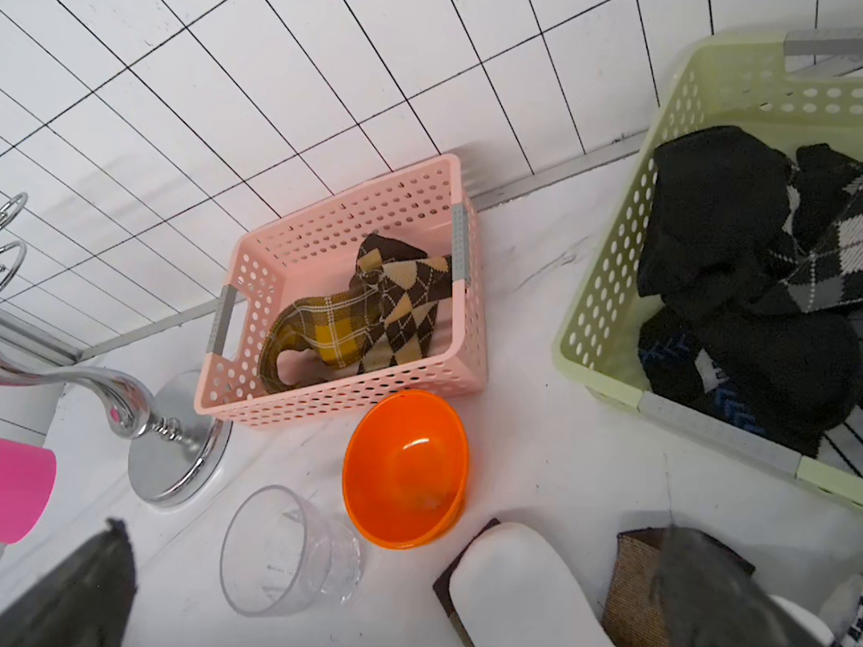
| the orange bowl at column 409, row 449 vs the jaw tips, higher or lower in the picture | Higher. |
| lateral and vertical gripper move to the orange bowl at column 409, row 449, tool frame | Right 0.9 centimeters / down 25.6 centimeters. |
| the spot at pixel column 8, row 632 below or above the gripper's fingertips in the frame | Below. |
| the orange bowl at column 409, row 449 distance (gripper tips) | 37.8 centimeters. |
